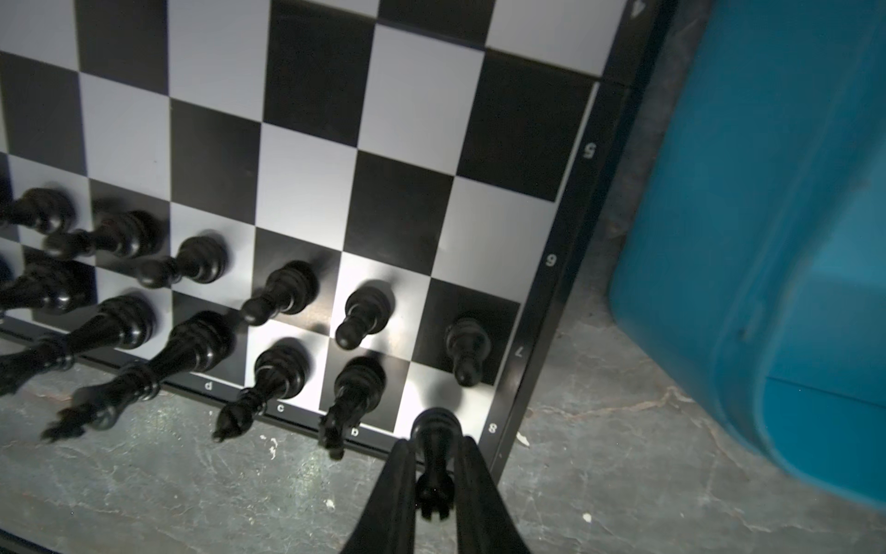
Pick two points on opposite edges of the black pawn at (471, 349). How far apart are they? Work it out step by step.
Real span ≈ 1.5 cm
Opposite edges: (449, 358), (491, 343)
Apparent span = √((491 - 449)² + (358 - 343)²) = 45 px
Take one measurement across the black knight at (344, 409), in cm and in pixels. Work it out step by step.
Real span ≈ 3.3 cm
Opposite edges: (320, 445), (379, 359)
Apparent span = √((379 - 320)² + (445 - 359)²) = 104 px
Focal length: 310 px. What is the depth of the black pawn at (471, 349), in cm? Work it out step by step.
Depth = focal length × real span / apparent span = 310 × 1.5 / 45 = 10.3 cm
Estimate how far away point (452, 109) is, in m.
0.091
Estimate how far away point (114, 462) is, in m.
0.170
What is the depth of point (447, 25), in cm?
8.5
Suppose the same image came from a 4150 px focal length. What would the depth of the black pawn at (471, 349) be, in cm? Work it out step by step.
Depth = focal length × real span / apparent span = 4150 × 1.5 / 45 = 138.3 cm
